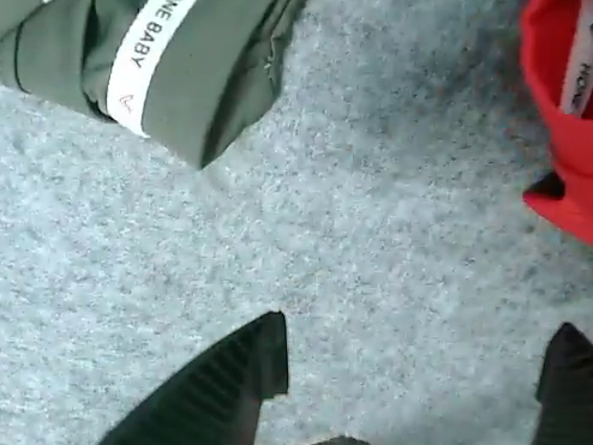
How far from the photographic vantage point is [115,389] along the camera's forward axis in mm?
226

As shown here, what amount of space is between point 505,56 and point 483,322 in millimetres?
101

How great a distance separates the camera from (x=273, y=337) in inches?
4.78

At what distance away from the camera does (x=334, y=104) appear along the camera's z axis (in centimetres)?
17.1

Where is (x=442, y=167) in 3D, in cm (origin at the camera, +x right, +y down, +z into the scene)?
(4.9, -1.9, 18.0)

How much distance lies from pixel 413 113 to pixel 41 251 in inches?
5.37

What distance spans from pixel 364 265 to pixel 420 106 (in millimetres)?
61

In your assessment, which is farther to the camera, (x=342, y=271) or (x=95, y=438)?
(x=95, y=438)

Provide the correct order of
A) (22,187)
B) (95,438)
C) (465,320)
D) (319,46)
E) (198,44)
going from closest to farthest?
(198,44) < (319,46) < (22,187) < (465,320) < (95,438)

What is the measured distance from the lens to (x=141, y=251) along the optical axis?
19.5 centimetres

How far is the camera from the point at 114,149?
178 mm

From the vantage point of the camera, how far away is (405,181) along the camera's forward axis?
7.19 inches

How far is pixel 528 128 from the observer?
0.175 metres

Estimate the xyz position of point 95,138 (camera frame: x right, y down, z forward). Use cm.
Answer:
(-6.4, -2.7, 17.6)

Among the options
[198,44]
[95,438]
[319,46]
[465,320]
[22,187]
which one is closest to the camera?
[198,44]

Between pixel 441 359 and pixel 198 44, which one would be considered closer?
pixel 198 44

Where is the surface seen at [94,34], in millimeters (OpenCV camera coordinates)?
(-52, -48, 144)

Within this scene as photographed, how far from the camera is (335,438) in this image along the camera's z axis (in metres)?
0.235

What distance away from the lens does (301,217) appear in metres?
0.189

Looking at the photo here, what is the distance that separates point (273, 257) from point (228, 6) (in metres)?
0.087

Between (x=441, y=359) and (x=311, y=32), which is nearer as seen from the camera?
(x=311, y=32)
